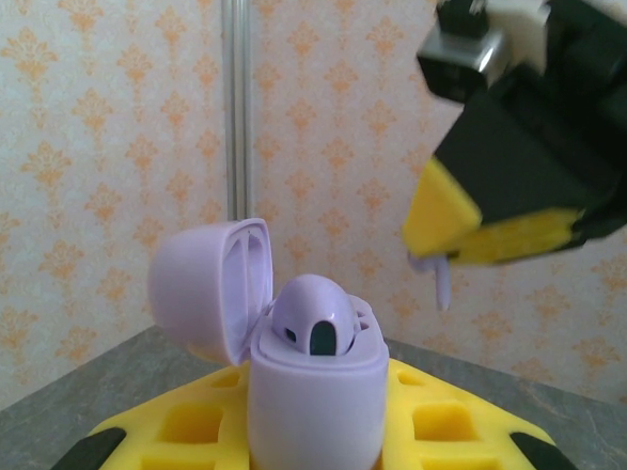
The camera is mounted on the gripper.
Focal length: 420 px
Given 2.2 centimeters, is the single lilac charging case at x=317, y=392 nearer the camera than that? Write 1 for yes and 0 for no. 0
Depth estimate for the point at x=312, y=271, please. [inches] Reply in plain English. From the viewpoint of this photo, the point at x=312, y=271 is 31.6 inches away.
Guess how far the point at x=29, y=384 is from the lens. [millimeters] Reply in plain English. Relative to the camera, the point at x=29, y=384 sits at a depth of 528 millimeters.
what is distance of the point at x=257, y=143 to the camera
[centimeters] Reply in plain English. Along the camera's viewing axis, the point at x=257, y=143 is 78.3 centimeters out.
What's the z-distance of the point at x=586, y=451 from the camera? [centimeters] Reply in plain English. The point at x=586, y=451 sits 47.9 centimeters from the camera.
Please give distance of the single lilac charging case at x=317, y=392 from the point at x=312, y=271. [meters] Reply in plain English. The point at x=312, y=271 lies at a distance from the single lilac charging case at x=317, y=392 of about 0.751 meters.
